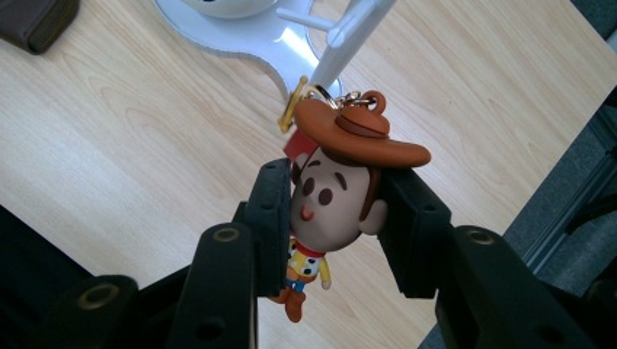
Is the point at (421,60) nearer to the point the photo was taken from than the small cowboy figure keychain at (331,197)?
no
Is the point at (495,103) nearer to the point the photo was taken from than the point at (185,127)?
no
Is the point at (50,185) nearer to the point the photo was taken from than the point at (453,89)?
yes
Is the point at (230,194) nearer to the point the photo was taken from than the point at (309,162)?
no
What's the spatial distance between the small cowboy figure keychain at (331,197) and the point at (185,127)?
about 263 mm
